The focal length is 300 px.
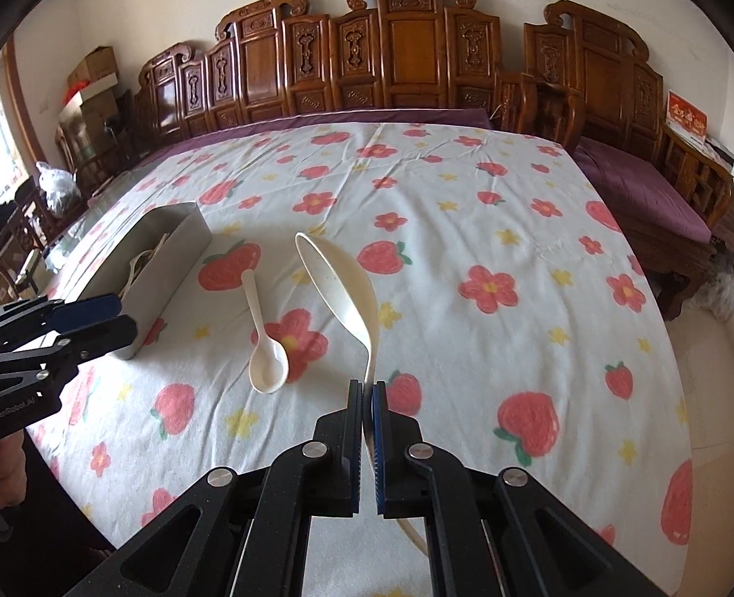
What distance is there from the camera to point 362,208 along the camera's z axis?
35.9cm

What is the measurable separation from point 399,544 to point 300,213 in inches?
14.14

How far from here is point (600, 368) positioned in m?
0.191

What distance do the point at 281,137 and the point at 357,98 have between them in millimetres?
705

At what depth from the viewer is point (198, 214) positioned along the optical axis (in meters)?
0.325

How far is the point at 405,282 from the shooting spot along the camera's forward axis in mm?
271

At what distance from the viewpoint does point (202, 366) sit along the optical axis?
0.232 m

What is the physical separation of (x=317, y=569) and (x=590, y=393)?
232 millimetres

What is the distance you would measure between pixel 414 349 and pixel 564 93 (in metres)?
0.793

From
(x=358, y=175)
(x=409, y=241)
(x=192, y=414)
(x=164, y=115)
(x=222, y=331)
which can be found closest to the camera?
(x=192, y=414)

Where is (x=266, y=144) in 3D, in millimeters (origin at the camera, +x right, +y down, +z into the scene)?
(-226, -352, 594)

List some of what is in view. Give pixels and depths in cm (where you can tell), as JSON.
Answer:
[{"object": "purple-cushioned bench", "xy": [638, 191]}, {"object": "large white ladle", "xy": [341, 284], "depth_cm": 14.4}, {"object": "small white spoon", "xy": [265, 336], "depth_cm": 24.0}]

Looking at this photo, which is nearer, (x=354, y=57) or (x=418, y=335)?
(x=418, y=335)

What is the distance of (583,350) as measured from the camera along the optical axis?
0.204 m

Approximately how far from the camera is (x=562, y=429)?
0.548 feet

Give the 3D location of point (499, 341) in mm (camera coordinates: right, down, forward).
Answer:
(105, 33, 221)

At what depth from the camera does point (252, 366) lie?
0.228 meters

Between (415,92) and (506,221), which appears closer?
(506,221)
